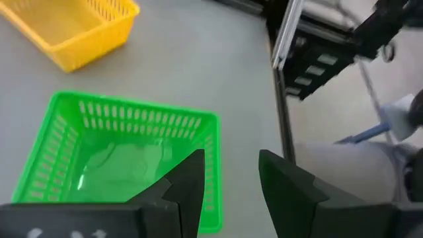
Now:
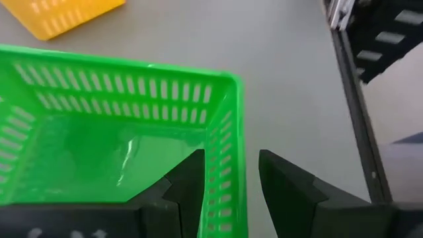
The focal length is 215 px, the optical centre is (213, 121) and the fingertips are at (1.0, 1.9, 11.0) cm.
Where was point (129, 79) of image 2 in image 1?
[150, 113]
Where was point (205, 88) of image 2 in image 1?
[197, 120]
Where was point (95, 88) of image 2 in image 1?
[127, 117]
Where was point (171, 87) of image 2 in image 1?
[176, 118]
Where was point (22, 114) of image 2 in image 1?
[72, 131]
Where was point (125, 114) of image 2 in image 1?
[140, 132]
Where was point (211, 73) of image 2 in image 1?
[201, 112]
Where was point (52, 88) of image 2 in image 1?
[96, 116]
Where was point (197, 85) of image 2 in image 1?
[192, 118]
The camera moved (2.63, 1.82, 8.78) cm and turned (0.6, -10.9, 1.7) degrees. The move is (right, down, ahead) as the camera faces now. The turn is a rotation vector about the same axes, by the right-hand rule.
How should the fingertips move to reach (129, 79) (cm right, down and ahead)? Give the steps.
Match in image 1: (150, 113)
Lens distortion: small
With the camera's turn undone = (150, 113) rotated by (-0.6, 10.9, -1.7) degrees = (192, 117)
Parallax in x = 192 - 129 = 63 px
Pixels from centre = 192 - 213 = -21 px
Depth = (focal length * move right - pixels from centre * move ahead) / parallax = (215 * 2.63 - (-21) * 8.78) / 63 = (565.45 - (-184.38)) / 63 = 749.83 / 63 = 11.9 cm
Right of the camera = (x - centre x) * depth / focal length = (129 - 213) * 11.9 / 215 = -4.6 cm
Down from the camera = (y - centre y) * depth / focal length = (79 - 121) * 11.9 / 215 = -2.3 cm
Offset = (right, down, depth) - fingertips = (-4.6, -2.3, 11.9) - (1.0, 1.9, 11.0) = (-5.6, -4.2, 0.9) cm
Between the fingers? no
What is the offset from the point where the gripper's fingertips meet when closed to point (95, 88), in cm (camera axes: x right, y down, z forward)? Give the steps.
Match in image 1: (127, 117)
Lens distortion: small
With the camera's turn undone = (127, 117) rotated by (-0.6, 10.9, -1.7) degrees = (172, 121)
Parallax in x = 172 - 95 = 77 px
Pixels from centre = 172 - 213 = -41 px
Depth = (focal length * move right - pixels from centre * move ahead) / parallax = (215 * 2.63 - (-41) * 8.78) / 77 = (565.45 - (-359.98)) / 77 = 925.43 / 77 = 12.0 cm
Right of the camera = (x - centre x) * depth / focal length = (95 - 213) * 12.0 / 215 = -6.6 cm
Down from the camera = (y - centre y) * depth / focal length = (88 - 121) * 12.0 / 215 = -1.8 cm
Offset = (right, down, depth) - fingertips = (-6.6, -1.8, 12.0) - (1.0, 1.9, 11.0) = (-7.6, -3.7, 1.0) cm
Between the fingers? no
